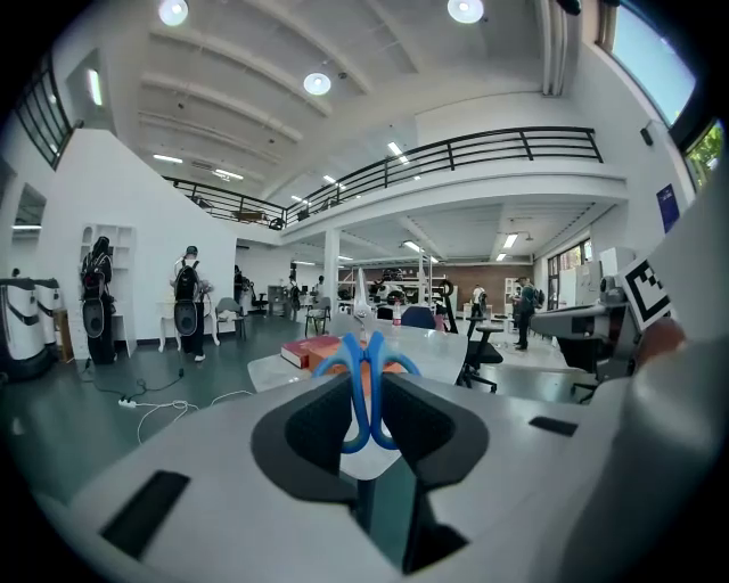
how far apart the surface at (x=435, y=226) and the surface at (x=267, y=361)
Roughly is fine.
4.3 meters

how far apart the surface at (x=392, y=142) and the surface at (x=297, y=147)
Roughly is fine.
3.2 meters

how far apart the surface at (x=388, y=282) and the surface at (x=512, y=265)
Roughly is fine.
5.8 meters

distance from camera to the surface at (x=388, y=282)? Roughly is fine.
2.9 meters

distance camera the surface at (x=392, y=142)
Roughly is fine.
4.2 meters

